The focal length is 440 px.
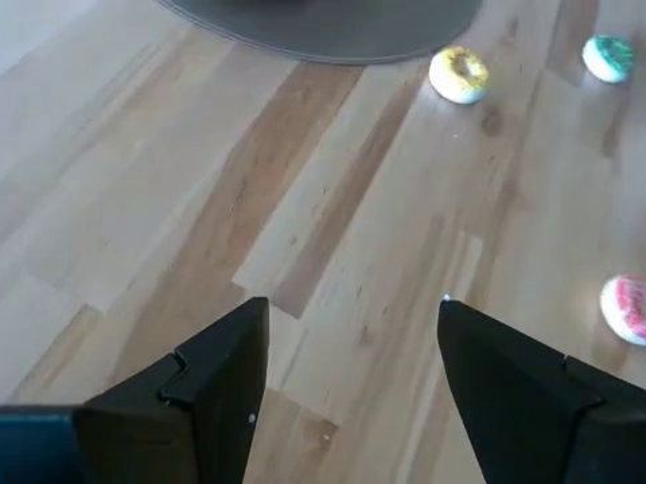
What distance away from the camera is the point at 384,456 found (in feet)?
0.759

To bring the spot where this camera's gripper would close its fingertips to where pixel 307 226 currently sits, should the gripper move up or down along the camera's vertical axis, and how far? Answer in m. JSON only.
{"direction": "up", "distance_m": 0.030}

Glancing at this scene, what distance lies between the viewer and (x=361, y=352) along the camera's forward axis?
250 mm

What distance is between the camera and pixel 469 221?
308 mm

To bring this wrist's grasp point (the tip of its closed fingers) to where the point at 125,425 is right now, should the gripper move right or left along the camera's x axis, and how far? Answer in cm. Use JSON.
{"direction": "left", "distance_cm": 2.9}

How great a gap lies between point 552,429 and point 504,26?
44.0cm

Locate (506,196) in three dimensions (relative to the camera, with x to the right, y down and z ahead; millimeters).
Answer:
(138, -34, 326)

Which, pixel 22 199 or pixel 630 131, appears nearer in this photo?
pixel 22 199

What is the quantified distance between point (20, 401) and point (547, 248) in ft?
1.092

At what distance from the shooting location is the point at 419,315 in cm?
26.9

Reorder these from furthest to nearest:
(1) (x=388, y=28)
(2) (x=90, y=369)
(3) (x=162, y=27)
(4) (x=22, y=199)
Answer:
(1) (x=388, y=28), (3) (x=162, y=27), (4) (x=22, y=199), (2) (x=90, y=369)

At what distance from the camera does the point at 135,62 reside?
287 mm

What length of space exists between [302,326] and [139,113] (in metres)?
0.167

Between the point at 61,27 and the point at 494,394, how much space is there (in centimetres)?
33.2

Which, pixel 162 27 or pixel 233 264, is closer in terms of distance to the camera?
pixel 233 264

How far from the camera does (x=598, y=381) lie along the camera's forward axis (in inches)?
2.61

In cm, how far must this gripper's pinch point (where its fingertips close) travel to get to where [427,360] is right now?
16.6

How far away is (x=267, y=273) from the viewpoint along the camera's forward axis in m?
0.254

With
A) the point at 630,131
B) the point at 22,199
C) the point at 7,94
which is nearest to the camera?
the point at 22,199

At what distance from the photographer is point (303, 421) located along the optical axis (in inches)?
8.98

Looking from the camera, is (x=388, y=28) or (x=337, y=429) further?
(x=388, y=28)

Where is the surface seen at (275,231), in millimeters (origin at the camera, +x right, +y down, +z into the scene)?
(-29, -6, 266)

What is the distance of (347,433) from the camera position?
0.231 m

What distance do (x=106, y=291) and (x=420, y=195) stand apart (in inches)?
8.10

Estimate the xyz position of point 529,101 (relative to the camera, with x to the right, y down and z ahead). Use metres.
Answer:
(0.180, -0.122, 0.377)

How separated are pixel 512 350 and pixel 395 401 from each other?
0.596 feet

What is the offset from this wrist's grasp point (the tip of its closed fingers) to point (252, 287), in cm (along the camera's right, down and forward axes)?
(-5.1, 0.6, 13.9)
